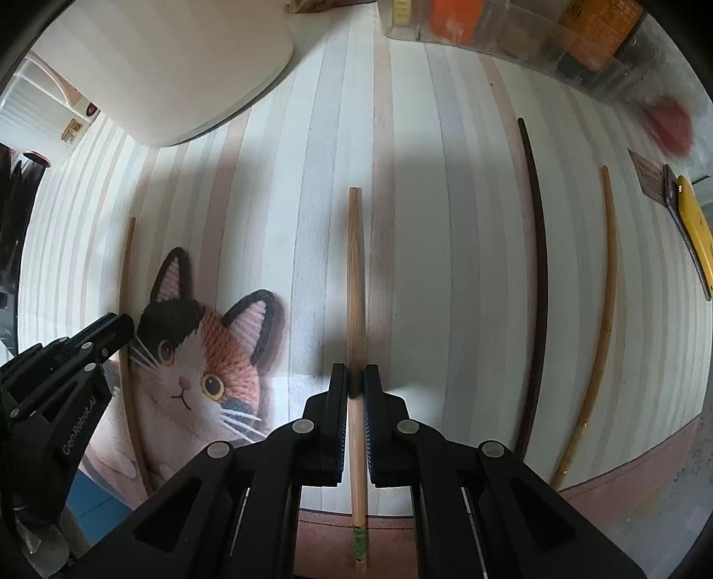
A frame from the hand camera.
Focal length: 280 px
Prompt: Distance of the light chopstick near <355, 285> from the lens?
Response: Roughly 5.3 in.

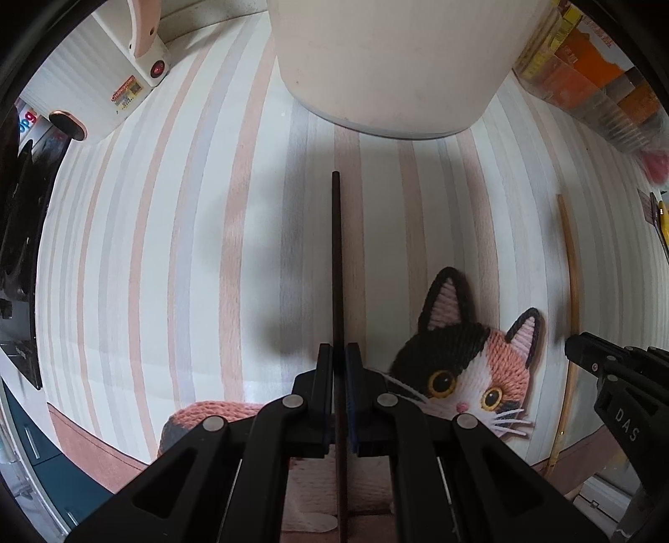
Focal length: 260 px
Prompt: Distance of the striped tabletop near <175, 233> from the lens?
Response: Roughly 5.5 in.

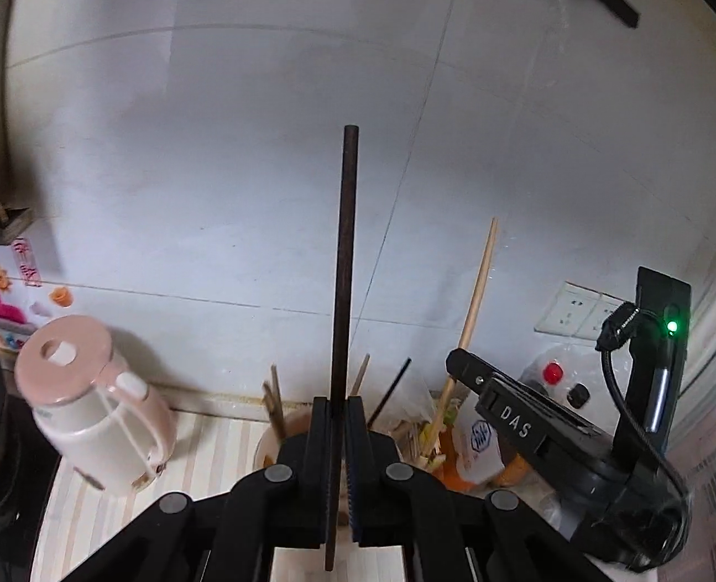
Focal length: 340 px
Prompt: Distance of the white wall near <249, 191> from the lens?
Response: Roughly 12.2 in.

